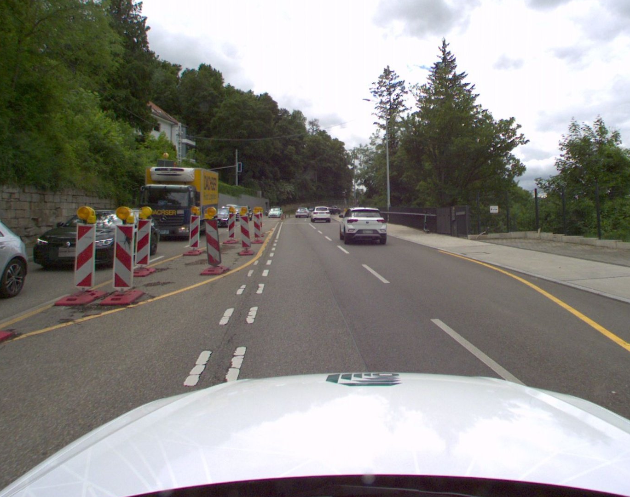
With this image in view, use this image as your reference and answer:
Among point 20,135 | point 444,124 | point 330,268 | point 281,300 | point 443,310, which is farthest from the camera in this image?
point 444,124

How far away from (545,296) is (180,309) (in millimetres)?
6049

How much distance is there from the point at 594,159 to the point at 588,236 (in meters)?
3.90

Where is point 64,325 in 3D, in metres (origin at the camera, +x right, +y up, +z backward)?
(-3.23, -0.96, -6.33)

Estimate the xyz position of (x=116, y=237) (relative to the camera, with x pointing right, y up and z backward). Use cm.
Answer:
(-322, 22, -776)

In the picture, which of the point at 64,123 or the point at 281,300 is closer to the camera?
the point at 281,300

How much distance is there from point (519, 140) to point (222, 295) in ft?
64.5

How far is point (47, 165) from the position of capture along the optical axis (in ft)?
55.0

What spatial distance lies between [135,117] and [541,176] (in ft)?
160

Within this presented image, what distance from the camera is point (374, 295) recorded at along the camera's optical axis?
7774 mm

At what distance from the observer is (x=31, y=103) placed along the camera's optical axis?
16635 millimetres

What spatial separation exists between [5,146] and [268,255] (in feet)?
30.2

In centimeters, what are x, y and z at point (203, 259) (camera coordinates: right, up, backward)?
(-312, -29, -1325)

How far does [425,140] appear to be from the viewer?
1002 inches

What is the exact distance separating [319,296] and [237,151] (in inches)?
2989

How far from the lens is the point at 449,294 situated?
7731mm

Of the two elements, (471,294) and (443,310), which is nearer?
(443,310)

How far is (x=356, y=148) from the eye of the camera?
65.1 metres

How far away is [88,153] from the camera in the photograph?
2131 cm

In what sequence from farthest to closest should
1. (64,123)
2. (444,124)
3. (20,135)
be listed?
(444,124) → (64,123) → (20,135)

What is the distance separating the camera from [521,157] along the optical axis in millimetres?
24670

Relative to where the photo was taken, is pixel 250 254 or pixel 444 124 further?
pixel 444 124

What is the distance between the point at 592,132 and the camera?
1957cm
